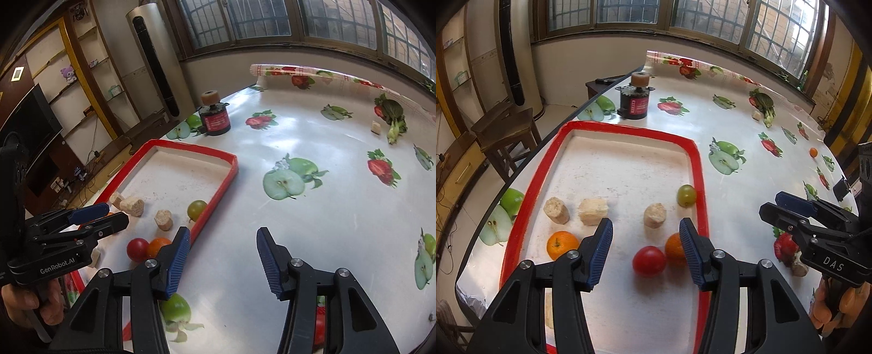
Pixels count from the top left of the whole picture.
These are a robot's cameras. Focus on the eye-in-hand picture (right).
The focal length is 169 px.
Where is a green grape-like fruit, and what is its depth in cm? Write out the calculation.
Location: (685, 194)
Endpoints: (686, 184), (686, 208)
Size in pixels = 208 - 184 = 24 px
True size ≈ 3.0 cm
Distance from the camera = focal length · true size / size in pixels = 169 · 3.0 / 24 = 21.1 cm
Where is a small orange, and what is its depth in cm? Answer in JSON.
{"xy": [673, 247], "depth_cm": 15.4}
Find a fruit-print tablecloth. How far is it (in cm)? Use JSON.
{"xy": [735, 191], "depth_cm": 23.9}
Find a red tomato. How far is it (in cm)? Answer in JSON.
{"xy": [649, 261], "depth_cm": 14.3}
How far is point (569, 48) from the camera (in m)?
1.112
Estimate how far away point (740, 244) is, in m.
0.187
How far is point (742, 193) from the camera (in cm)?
23.7
